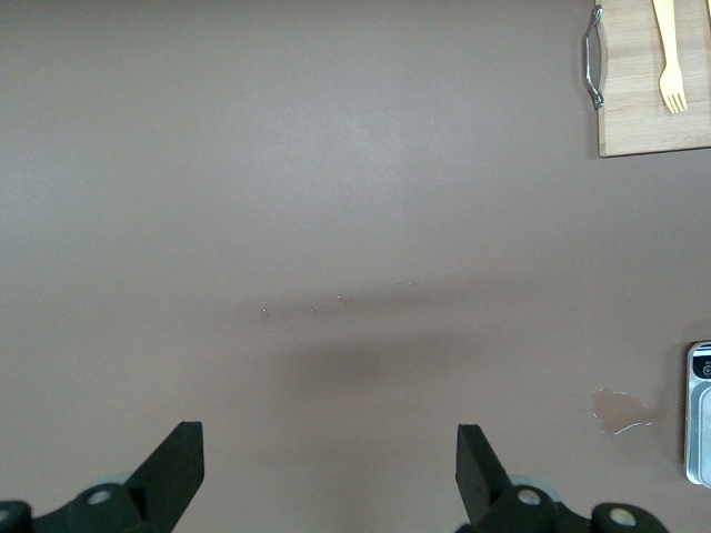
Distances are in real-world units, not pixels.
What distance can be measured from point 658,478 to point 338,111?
2.206 ft

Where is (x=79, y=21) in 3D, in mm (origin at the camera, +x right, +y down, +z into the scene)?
(-346, -310, 529)

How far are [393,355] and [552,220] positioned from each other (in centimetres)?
27.5

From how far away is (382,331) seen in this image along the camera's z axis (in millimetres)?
582

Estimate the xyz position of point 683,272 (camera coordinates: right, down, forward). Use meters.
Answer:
(0.429, 0.002, 0.563)

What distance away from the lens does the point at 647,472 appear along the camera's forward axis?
605 mm

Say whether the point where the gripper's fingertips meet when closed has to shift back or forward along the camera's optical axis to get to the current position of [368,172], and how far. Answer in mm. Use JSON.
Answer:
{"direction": "forward", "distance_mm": 386}

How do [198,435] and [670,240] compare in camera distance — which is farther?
[670,240]

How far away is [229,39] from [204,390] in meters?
0.46

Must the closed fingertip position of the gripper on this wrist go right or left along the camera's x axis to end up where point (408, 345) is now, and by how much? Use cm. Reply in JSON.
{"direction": "right", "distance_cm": 7.7}

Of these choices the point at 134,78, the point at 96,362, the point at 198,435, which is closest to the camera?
the point at 198,435

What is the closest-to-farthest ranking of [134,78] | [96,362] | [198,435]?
[198,435] → [134,78] → [96,362]

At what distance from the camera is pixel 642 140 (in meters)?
0.53

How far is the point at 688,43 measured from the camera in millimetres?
514

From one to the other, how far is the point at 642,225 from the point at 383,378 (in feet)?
1.29

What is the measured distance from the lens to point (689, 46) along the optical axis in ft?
1.69

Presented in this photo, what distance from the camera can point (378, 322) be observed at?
58.1 centimetres

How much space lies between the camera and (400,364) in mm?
589

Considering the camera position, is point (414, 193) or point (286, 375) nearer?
point (414, 193)

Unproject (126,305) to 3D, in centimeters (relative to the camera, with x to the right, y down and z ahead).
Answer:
(-31.7, 4.7, 58.3)

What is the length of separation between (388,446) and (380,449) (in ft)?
0.04

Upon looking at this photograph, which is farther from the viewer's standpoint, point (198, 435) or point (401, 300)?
point (401, 300)

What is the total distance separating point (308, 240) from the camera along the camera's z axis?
22.26 inches

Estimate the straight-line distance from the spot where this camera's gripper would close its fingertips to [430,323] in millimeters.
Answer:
429

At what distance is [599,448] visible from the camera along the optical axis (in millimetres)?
602

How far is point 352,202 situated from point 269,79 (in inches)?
7.28

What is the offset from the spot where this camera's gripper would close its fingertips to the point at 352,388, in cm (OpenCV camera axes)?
(0.2, 9.9, 43.1)
